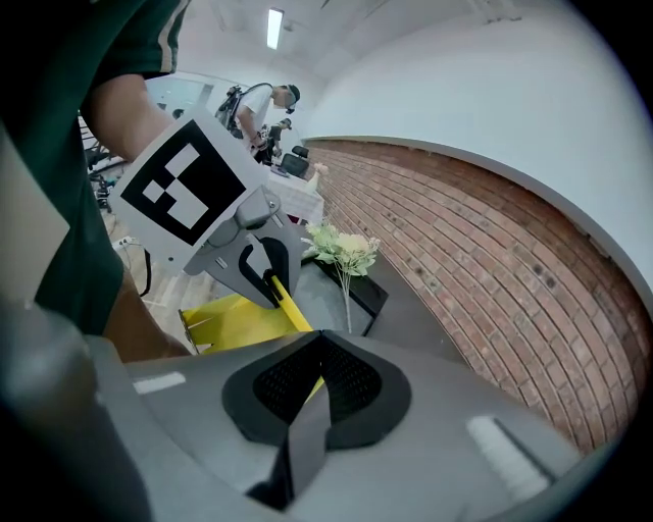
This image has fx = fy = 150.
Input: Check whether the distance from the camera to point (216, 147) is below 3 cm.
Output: no
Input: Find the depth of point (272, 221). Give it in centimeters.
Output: Point (272, 221) sits about 14.4 cm away.
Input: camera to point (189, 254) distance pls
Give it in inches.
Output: 3.1 in from the camera.
